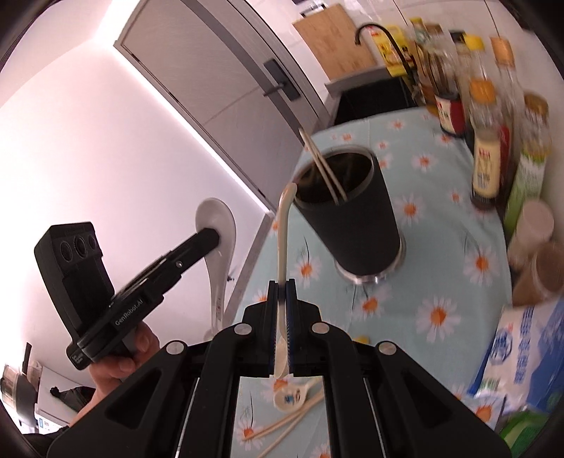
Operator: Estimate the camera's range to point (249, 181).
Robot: about 1.79 m
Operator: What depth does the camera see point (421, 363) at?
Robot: about 0.18 m
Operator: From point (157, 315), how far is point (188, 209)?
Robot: about 0.78 m
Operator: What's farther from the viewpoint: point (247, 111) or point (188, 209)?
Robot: point (188, 209)
